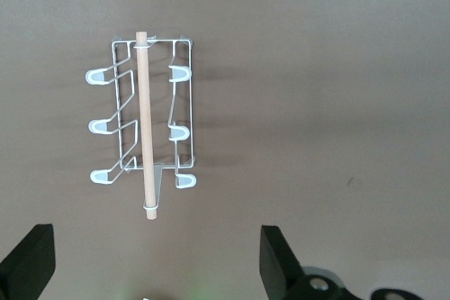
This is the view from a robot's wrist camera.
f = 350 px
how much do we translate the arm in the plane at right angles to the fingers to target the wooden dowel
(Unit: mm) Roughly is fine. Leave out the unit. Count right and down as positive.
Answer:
(-35, -133)
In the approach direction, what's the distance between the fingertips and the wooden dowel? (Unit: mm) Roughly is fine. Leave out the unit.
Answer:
267
